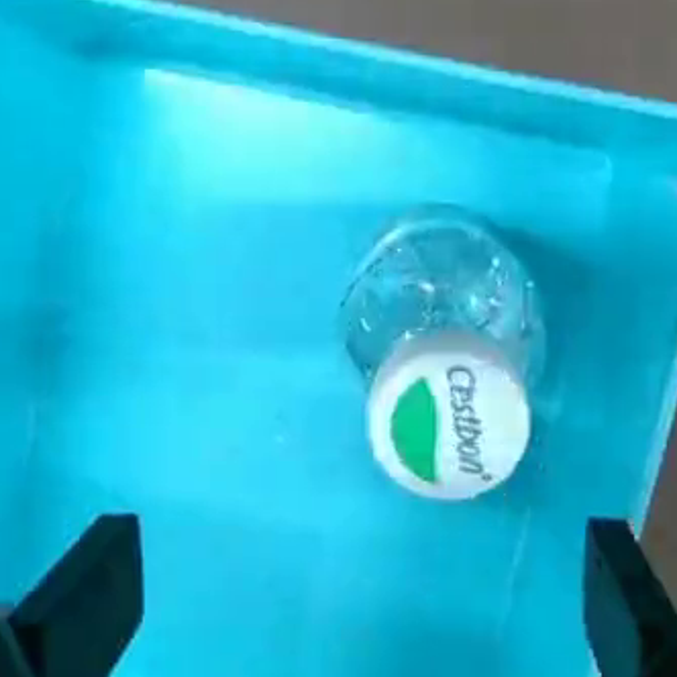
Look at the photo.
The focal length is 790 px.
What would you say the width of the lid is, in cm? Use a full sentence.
The width of the lid is 3.1 centimeters.
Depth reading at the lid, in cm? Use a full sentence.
Along the camera's viewing axis, the lid is 14.8 centimeters out.
